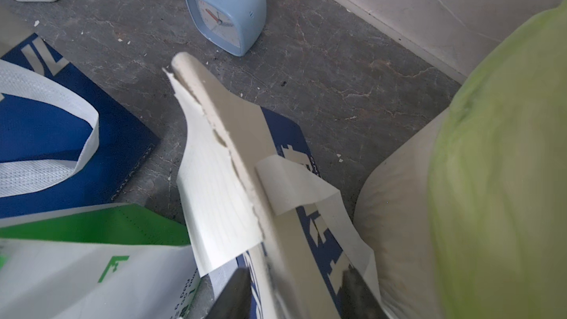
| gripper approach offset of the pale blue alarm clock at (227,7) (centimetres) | 29 |
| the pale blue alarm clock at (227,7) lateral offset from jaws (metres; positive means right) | -0.09 |
